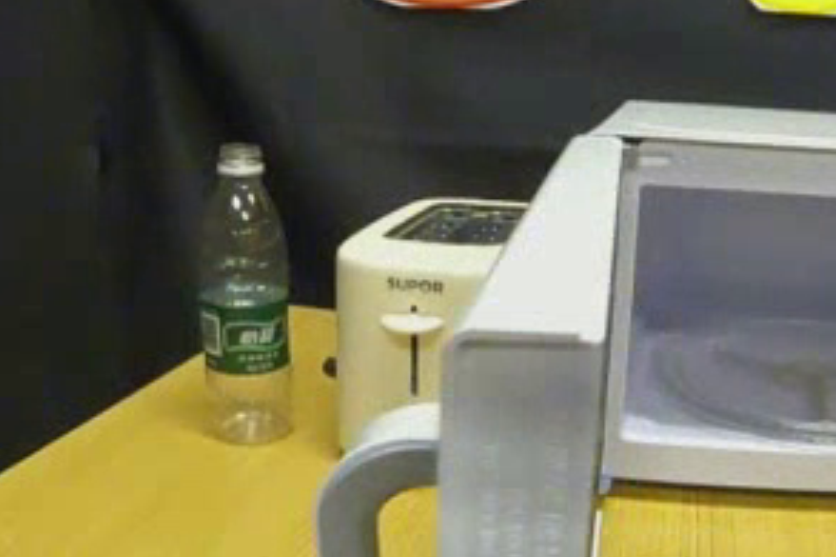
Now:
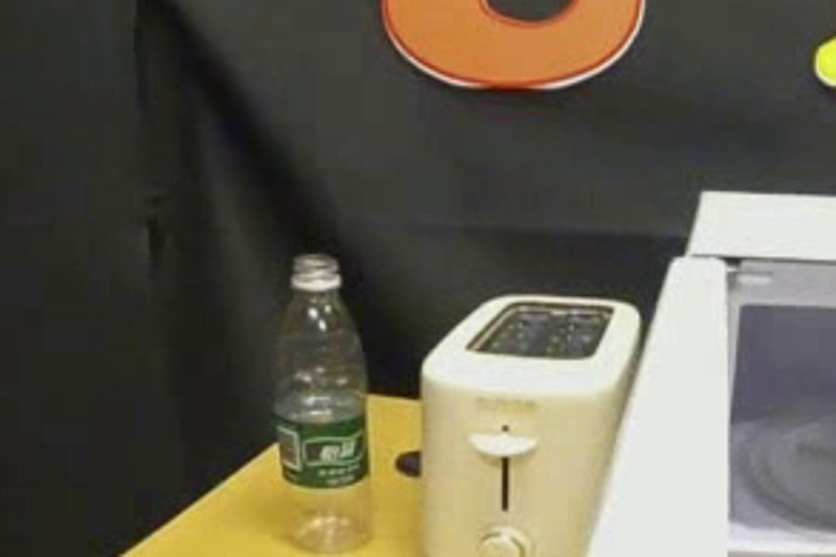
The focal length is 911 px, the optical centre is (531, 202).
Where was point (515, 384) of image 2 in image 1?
[426, 265]
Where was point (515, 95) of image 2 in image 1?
[452, 15]
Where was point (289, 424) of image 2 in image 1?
[212, 309]
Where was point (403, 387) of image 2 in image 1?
[325, 285]
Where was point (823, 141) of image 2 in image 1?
[755, 66]
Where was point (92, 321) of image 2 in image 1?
[40, 234]
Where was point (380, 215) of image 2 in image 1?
[317, 128]
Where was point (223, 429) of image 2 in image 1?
[164, 339]
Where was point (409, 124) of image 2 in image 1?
[349, 42]
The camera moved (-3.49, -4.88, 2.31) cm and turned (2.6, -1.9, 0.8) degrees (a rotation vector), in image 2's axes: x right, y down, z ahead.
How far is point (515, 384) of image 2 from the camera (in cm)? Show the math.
Same point in image 1: (426, 265)
Lens distortion: too large to triangulate
Estimated depth: about 49.0 cm
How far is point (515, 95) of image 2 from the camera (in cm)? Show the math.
Same point in image 1: (452, 15)
Lens distortion: too large to triangulate
Estimated depth: about 88.6 cm
